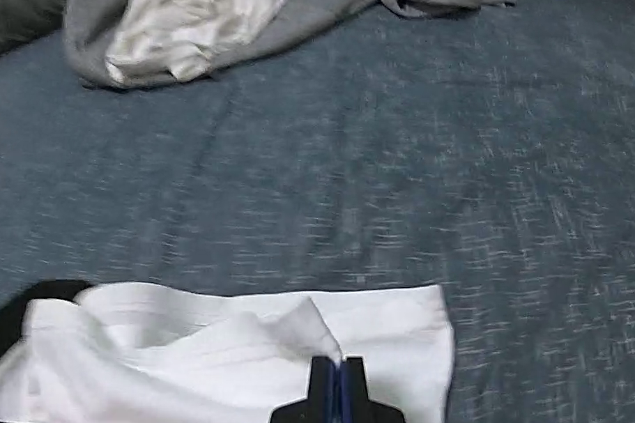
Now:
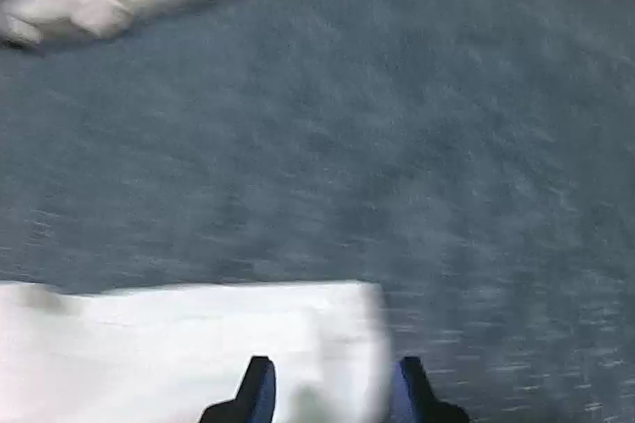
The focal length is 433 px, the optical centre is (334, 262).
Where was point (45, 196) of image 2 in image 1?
[160, 220]
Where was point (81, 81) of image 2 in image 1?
[179, 122]
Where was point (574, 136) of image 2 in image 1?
[606, 165]
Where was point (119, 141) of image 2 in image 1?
[224, 176]
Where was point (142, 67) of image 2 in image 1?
[235, 112]
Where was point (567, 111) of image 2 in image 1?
[600, 144]
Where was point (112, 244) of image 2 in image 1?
[228, 260]
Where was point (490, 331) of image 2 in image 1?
[536, 324]
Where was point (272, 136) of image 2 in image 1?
[357, 174]
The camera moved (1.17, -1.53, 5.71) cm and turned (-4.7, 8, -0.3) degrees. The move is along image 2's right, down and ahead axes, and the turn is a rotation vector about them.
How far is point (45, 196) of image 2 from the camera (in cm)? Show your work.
In image 1: (160, 220)
Lens distortion: too large to triangulate
Depth: about 23.8 cm
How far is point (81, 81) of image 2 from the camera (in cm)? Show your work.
In image 1: (179, 122)
Lens distortion: too large to triangulate
Depth: about 30.8 cm
